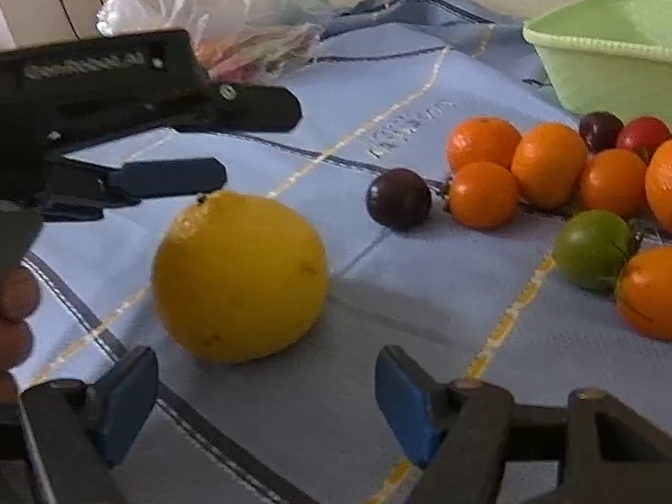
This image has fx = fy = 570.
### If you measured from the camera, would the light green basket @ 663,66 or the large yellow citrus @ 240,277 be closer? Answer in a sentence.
When the light green basket @ 663,66 and the large yellow citrus @ 240,277 are compared by distance to the camera, the closer is the large yellow citrus.

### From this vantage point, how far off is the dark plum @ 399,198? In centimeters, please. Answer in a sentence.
The range from the camera to the dark plum @ 399,198 is 25 cm.

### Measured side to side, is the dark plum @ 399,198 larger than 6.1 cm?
Nope.

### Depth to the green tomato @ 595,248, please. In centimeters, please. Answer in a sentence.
Measured from the camera, the green tomato @ 595,248 is 17 cm away.

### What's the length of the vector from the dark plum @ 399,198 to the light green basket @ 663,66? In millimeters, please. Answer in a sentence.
The direct distance between the dark plum @ 399,198 and the light green basket @ 663,66 works out to 158 mm.

